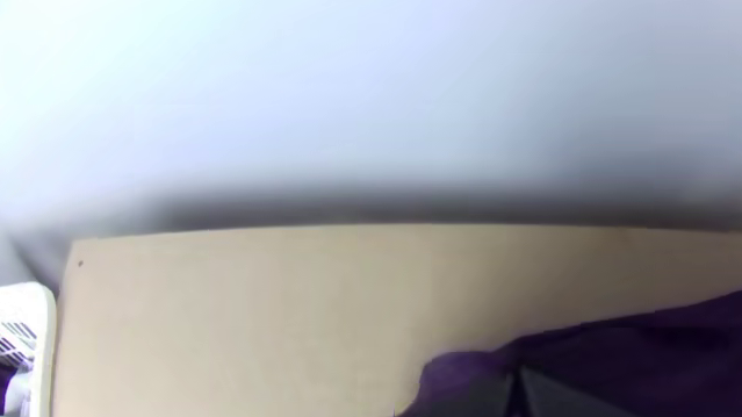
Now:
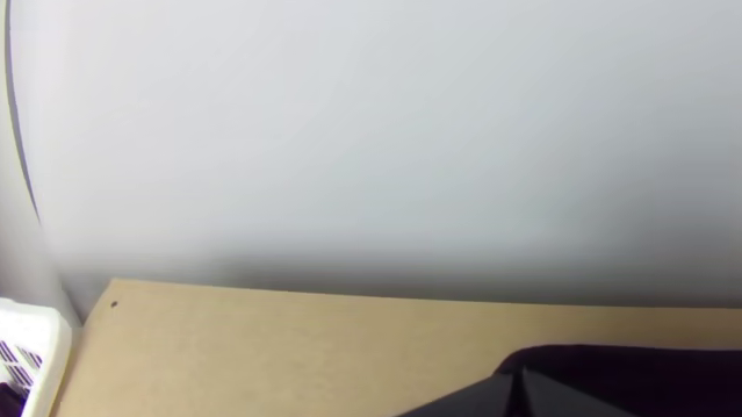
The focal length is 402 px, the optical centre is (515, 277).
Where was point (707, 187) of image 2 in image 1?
[541, 123]
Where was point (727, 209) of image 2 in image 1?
[562, 140]
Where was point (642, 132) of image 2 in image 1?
[477, 84]
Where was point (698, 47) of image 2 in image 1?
[531, 14]
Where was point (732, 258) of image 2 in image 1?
[571, 178]
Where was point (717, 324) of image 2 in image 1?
[525, 241]
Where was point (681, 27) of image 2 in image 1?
out of view
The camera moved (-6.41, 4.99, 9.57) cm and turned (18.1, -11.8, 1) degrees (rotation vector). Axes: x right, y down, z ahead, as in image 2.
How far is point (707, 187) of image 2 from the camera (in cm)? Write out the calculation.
In image 1: (541, 123)
Lens distortion: too large to triangulate
Depth: about 33.7 cm
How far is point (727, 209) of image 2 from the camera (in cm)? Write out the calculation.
In image 1: (562, 140)
Lens distortion: too large to triangulate
Depth: about 35.6 cm
